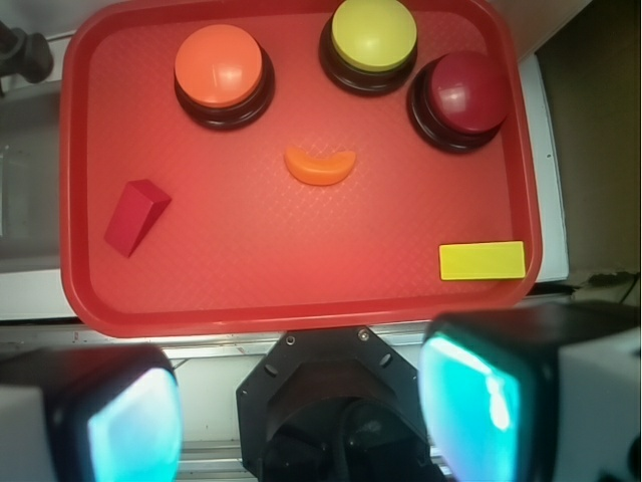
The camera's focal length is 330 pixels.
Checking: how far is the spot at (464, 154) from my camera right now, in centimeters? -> Depth: 29.6 cm.
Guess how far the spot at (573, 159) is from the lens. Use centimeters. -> Somewhere near 28.2 cm.
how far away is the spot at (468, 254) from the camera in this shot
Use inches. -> Depth: 11.2 in.
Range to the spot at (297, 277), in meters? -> I'd estimate 0.288 m.
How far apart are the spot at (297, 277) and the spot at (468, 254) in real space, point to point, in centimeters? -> They're about 15.0 cm apart.
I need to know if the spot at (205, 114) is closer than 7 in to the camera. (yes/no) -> No
